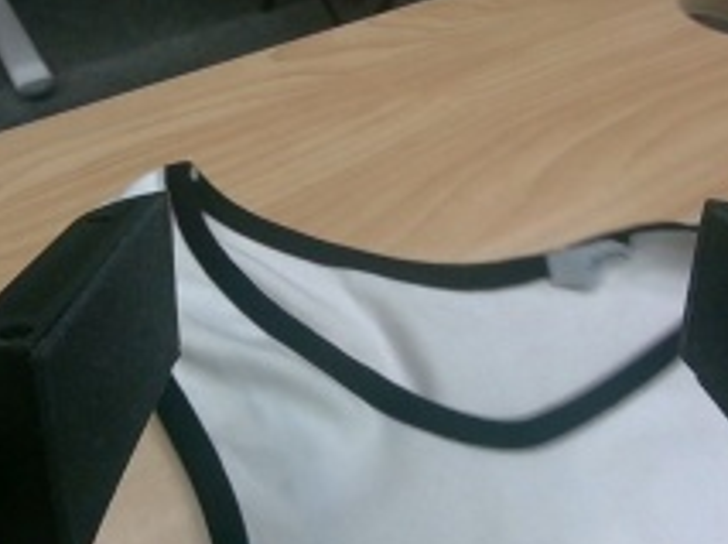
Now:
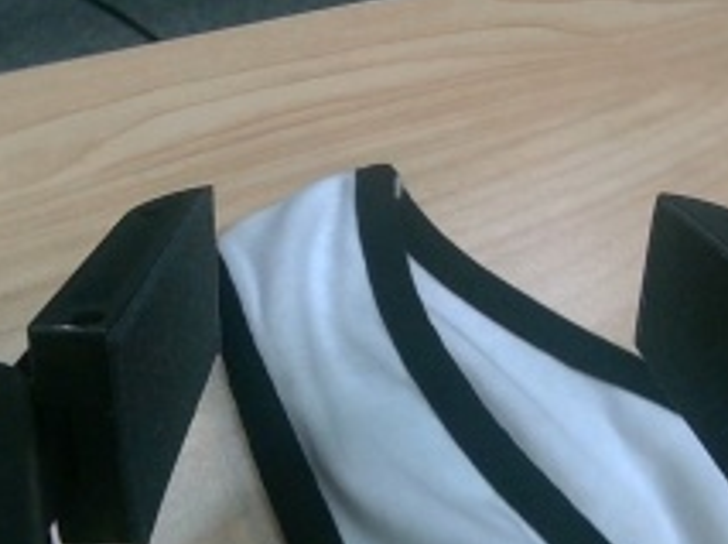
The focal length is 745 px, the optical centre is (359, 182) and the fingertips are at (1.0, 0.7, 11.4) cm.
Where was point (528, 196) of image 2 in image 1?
[295, 175]
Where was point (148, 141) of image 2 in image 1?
[34, 180]
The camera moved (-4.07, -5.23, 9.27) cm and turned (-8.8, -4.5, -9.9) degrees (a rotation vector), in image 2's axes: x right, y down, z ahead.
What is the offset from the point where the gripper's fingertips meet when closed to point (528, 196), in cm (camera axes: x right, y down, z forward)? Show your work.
Match in image 1: (295, 175)
Lens distortion: small
Corrected for the turn = (295, 175) rotated by (8.8, 4.5, 9.9) degrees = (365, 54)
Shift in x = 365 - 528 = -163 px
Pixels from centre = 365 - 359 = 6 px
Depth = (focal length * move right - pixels from centre * move ahead) / shift = (745 * (-4.07) - 6 * 9.27) / (-163) = (-3032.15 - 55.62) / (-163) = -3087.77 / (-163) = 18.9 cm
Right of the camera = (x - centre x) * depth / focal length = (528 - 359) * 18.9 / 745 = 4.3 cm
Down from the camera = (y - centre y) * depth / focal length = (196 - 182) * 18.9 / 745 = 0.4 cm
From the fingertips = (right, down, depth) - fingertips = (4.3, 0.4, 18.9) - (1.0, 0.7, 11.4) = (3.3, -0.3, 7.5) cm
If I closed now, would that point be between the fingertips? no
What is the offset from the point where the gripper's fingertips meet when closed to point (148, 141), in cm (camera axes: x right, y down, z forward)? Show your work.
Match in image 1: (34, 180)
Lens distortion: small
Corrected for the turn = (34, 180) rotated by (8.8, 4.5, 9.9) degrees = (111, 16)
Shift in y = 16 - 141 = -125 px
Pixels from centre = 16 - 182 = -166 px
Depth = (focal length * move down - pixels from centre * move ahead) / shift = (745 * (-5.23) - (-166) * 9.27) / (-125) = (-3896.35 - (-1538.82)) / (-125) = -2357.53 / (-125) = 18.9 cm
Right of the camera = (x - centre x) * depth / focal length = (148 - 359) * 18.9 / 745 = -5.4 cm
Down from the camera = (y - centre y) * depth / focal length = (141 - 182) * 18.9 / 745 = -1.0 cm
From the fingertips = (right, down, depth) - fingertips = (-5.4, -1.0, 18.9) - (1.0, 0.7, 11.4) = (-6.4, -1.7, 7.5) cm
If I closed now, would that point be between the fingertips? no
